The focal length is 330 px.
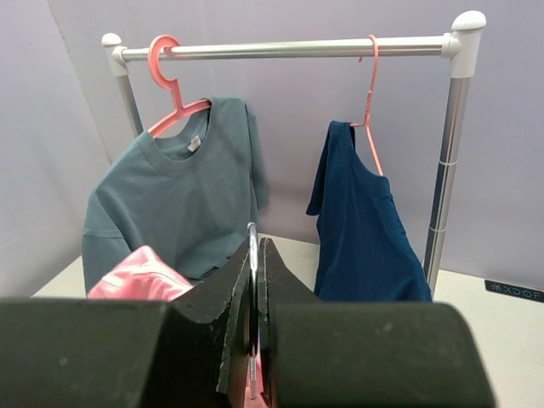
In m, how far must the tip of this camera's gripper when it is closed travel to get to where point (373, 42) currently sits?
0.338

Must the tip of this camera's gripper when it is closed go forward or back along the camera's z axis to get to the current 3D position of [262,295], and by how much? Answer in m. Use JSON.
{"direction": "back", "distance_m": 0.064}

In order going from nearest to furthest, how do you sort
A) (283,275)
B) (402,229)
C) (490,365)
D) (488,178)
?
(283,275), (402,229), (490,365), (488,178)

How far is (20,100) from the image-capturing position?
0.730 metres

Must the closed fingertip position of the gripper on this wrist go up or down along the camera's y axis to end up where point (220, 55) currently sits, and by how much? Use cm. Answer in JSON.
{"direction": "up", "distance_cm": 23.6}

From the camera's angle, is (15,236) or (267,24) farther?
(15,236)

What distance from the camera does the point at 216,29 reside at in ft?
2.169

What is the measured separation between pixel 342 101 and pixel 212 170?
11.58 inches

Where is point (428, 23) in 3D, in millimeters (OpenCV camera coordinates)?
(253, -300, 533)

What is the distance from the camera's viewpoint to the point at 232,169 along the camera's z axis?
0.739m

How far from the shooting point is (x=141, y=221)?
535mm

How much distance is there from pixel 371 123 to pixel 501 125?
0.223 metres

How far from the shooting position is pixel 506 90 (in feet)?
1.777

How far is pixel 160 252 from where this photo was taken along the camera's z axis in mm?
617

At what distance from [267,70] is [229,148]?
178 millimetres

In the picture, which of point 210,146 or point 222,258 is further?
point 222,258

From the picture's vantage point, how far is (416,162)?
2.202ft

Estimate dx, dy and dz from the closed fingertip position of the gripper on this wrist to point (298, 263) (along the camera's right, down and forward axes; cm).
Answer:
(7.1, 11.6, 67.1)

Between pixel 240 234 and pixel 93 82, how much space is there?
1.773 feet

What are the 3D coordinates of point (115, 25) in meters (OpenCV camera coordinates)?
(-0.349, -0.409, 0.732)

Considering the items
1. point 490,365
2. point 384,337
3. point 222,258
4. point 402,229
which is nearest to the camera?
point 384,337

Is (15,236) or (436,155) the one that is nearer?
(436,155)

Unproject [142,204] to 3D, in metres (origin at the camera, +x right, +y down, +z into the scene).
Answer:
(-0.207, -0.007, 0.529)

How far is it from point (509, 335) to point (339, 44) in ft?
2.007

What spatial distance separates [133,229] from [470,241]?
0.677 metres

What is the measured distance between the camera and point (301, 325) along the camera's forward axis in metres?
0.032

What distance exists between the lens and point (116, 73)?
56.0 centimetres
